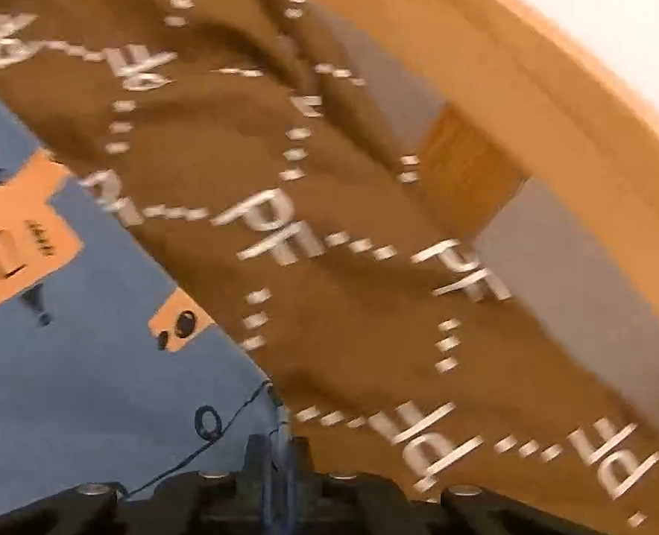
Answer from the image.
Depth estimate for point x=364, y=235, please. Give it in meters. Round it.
0.22m
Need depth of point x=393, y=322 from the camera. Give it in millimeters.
209mm
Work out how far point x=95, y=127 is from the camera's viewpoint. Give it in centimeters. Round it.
21cm
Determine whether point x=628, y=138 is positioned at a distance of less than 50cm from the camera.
yes
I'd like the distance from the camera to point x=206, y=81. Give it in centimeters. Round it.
22cm
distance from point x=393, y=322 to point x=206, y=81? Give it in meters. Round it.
0.13m
